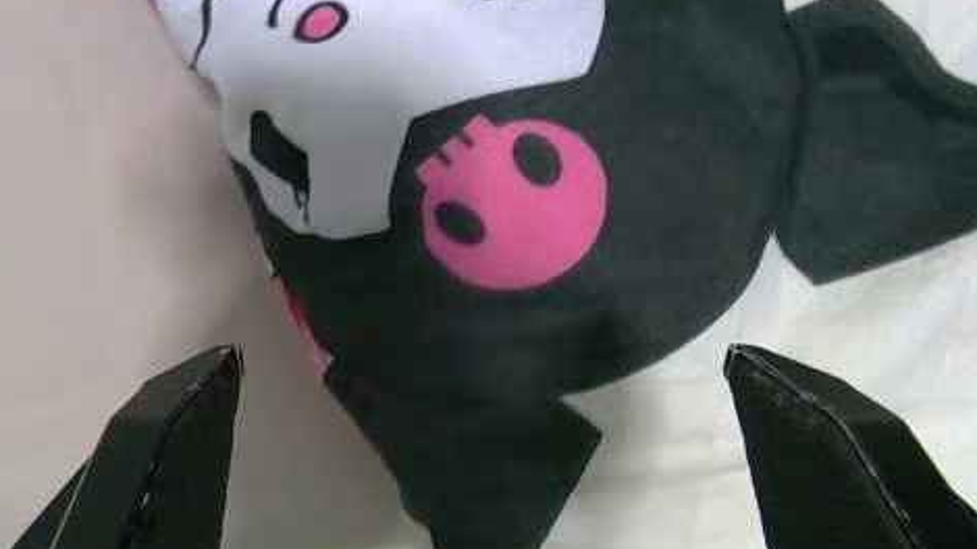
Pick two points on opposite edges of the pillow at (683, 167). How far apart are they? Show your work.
True size ≈ 14.2 cm
Opposite edges: (307, 340), (930, 54)
Size in pixels = sqrt((930 - 307)^2 + (340 - 54)^2) = 686 px
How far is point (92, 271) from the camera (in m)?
0.233
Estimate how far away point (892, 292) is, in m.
0.168
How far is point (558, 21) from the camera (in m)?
0.157
